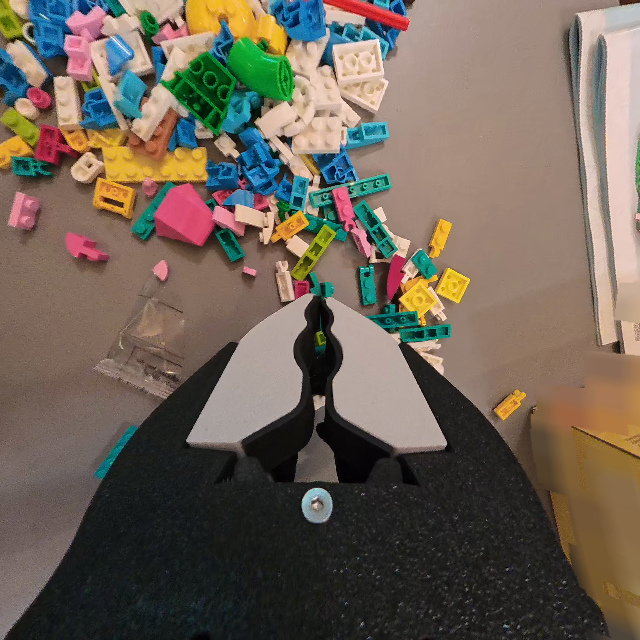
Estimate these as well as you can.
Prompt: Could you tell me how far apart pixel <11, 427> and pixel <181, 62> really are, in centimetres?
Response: Just about 20.1 cm.

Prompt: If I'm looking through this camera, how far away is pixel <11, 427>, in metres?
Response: 0.142 m or so.

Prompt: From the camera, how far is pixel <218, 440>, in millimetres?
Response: About 64 mm from the camera.

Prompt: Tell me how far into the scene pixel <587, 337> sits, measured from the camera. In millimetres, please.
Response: Around 181 mm.

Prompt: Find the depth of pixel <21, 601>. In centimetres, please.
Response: Somewhere near 15.2 cm.

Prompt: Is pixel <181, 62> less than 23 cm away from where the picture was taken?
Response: yep

